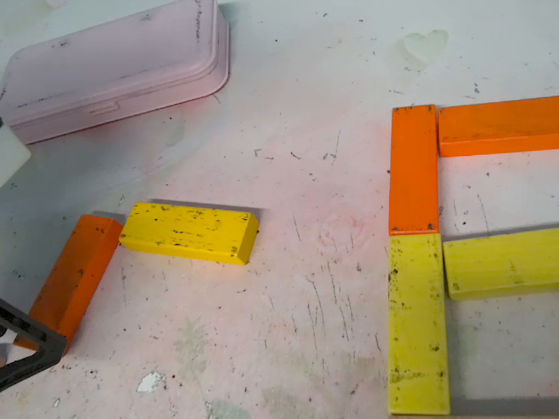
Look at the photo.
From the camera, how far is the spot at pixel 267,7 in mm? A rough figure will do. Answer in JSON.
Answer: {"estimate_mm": 406}
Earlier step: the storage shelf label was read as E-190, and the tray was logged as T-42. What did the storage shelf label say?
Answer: E-190
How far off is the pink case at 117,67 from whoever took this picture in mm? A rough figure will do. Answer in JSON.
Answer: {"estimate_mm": 372}
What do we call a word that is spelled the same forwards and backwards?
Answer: It is called a palindrome.
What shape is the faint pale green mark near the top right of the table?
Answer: It is shaped like a heart.
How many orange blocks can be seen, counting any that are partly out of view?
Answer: There are three orange blocks.
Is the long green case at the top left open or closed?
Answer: The case is closed, but it is pale pink rather than green.
